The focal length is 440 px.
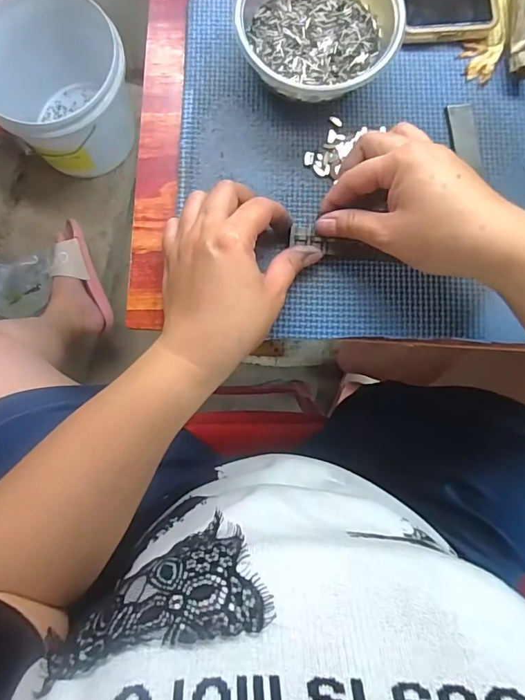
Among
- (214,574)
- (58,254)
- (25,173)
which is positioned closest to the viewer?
(214,574)

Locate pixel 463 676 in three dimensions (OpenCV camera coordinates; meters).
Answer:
(0.072, 0.119, 0.192)

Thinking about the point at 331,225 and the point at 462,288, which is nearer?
the point at 331,225

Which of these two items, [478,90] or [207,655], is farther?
[478,90]

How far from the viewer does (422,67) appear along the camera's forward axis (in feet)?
1.142

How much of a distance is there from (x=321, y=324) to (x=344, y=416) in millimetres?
346

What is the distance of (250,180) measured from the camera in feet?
1.074

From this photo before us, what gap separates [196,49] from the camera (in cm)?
32.6

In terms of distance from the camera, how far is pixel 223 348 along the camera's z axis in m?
0.261

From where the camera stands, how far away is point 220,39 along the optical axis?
32.8cm

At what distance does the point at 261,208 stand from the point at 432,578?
212 millimetres

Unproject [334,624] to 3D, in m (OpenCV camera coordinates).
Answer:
(0.028, 0.114, 0.208)

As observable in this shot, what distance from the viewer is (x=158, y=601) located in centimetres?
20.2

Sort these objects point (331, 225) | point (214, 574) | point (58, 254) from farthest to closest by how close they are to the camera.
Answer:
point (58, 254) > point (331, 225) > point (214, 574)

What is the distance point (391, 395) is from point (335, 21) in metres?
0.456

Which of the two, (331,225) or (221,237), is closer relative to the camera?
(221,237)

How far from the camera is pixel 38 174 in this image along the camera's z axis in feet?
3.052

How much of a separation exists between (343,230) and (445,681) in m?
0.235

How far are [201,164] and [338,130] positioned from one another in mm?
108

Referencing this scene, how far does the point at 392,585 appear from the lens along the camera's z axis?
8.60 inches

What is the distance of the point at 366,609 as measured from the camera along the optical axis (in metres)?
0.212

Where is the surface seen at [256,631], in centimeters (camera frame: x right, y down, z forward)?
(-0.5, 11.5, 20.0)

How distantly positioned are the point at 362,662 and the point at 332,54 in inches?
14.10
